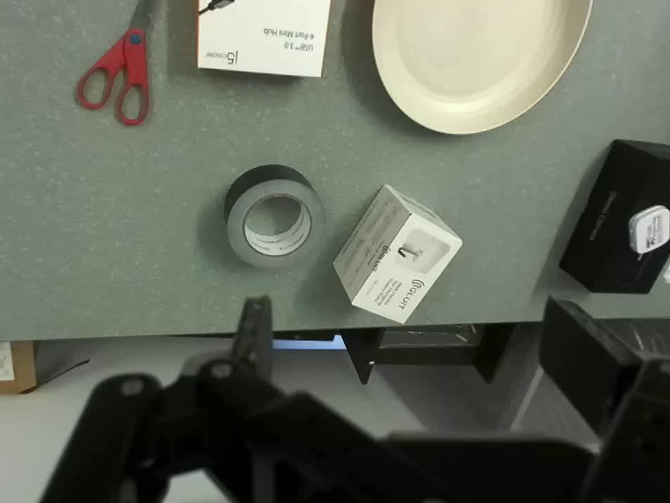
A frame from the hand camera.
Operator: Please give distance of the point at column 293, row 367 from the point at column 403, row 188. Give it in millimetres.
Robot: 467 millimeters.
Operator: depth from camera for the point at column 276, row 459
Give it in millimetres.
Robot: 90 millimeters.
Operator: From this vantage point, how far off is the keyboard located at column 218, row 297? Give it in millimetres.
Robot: This photo doesn't show any keyboard.
